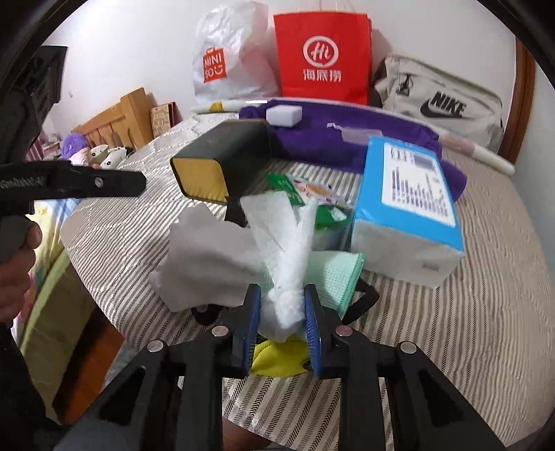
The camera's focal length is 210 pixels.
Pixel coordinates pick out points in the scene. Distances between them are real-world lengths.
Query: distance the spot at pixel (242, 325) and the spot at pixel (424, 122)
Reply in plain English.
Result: The vector from the spot at pixel (242, 325) to the spot at pixel (424, 122) has a length of 20.0 inches.
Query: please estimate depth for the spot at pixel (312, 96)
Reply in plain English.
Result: The camera's distance to the spot at pixel (312, 96) comes out to 18.2 inches.
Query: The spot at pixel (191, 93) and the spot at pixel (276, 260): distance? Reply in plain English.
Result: Measured point to point, the spot at pixel (191, 93) and the spot at pixel (276, 260) are 34.9 inches apart.
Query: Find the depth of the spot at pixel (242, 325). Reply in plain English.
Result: The scene depth at the spot at pixel (242, 325) is 3.2 inches.
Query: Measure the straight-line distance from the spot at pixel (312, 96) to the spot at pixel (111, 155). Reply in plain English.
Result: The estimated distance from the spot at pixel (111, 155) to the spot at pixel (312, 96) is 47.2 inches.
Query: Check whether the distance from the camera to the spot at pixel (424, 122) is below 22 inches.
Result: yes
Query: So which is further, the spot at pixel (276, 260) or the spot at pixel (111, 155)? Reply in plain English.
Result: Between the spot at pixel (276, 260) and the spot at pixel (111, 155), the one lying at greater depth is the spot at pixel (111, 155).
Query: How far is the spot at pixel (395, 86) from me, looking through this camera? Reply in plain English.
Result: The range from the camera to the spot at pixel (395, 86) is 13.9 inches.
